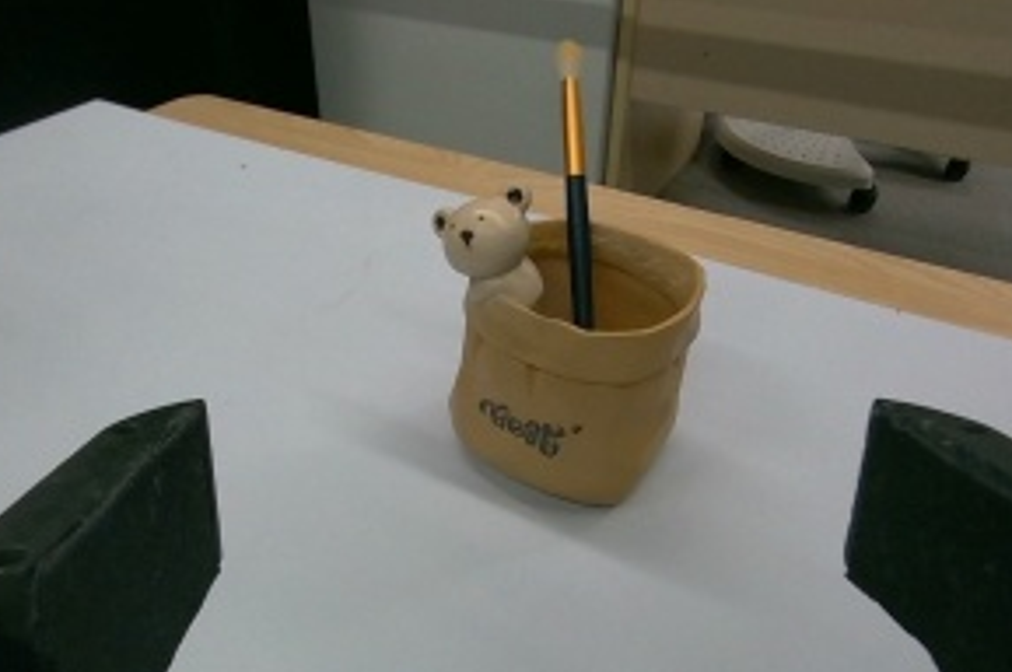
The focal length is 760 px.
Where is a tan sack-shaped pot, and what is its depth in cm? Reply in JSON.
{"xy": [565, 393], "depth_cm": 24.1}
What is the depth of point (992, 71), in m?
1.162
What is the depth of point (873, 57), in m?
1.236
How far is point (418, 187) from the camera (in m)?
0.481
